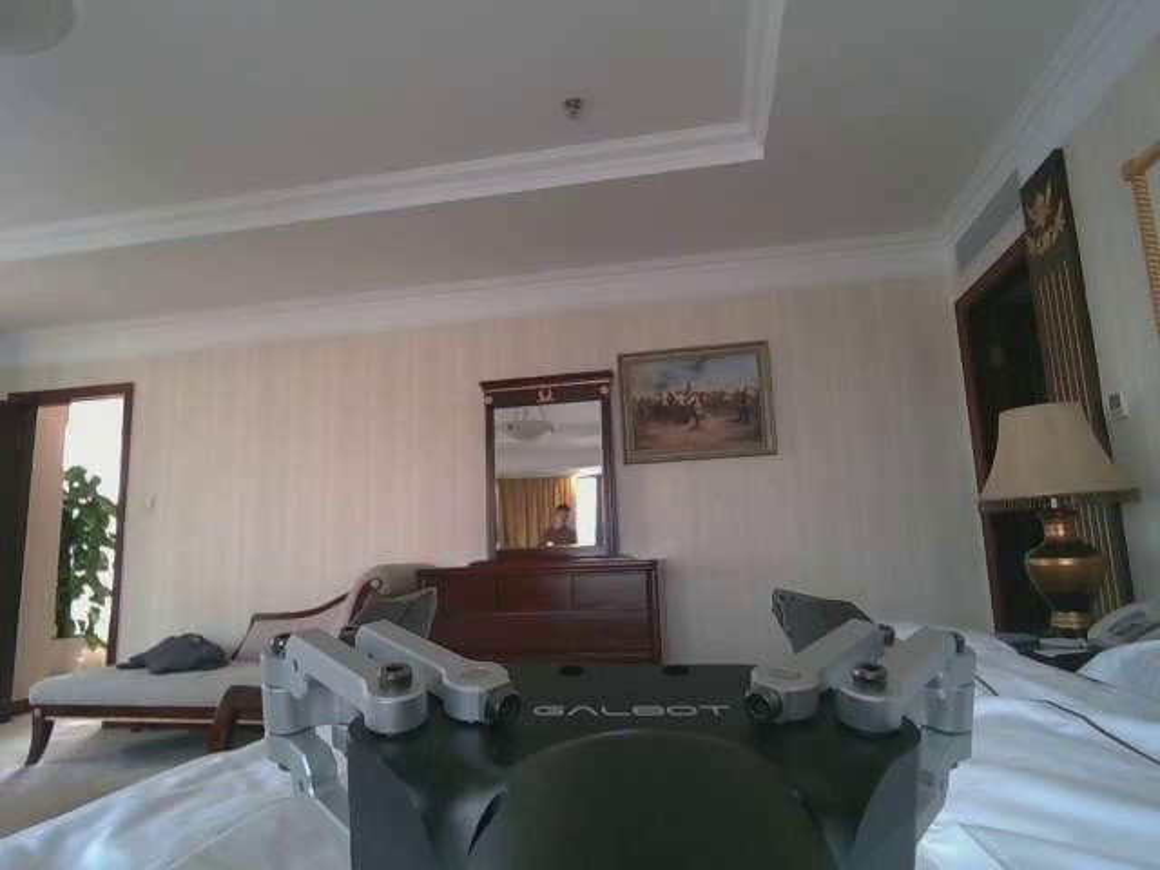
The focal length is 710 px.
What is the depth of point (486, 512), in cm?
381.3
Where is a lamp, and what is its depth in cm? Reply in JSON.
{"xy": [1048, 463], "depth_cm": 212.4}
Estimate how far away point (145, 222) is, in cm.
335.1
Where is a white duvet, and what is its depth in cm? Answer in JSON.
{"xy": [1057, 789], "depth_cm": 54.8}
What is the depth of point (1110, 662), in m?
1.51
